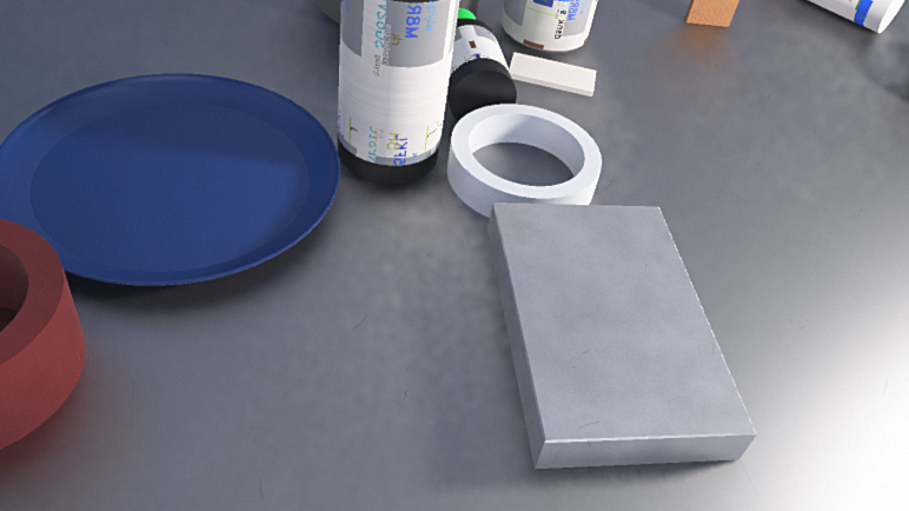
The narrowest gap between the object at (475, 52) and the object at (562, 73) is 0.7 inches.
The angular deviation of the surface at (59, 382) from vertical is 0 deg.
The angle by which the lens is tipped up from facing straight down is 46 deg.
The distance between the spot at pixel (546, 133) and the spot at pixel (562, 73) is 3.9 inches.
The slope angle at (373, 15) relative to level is 90 deg.
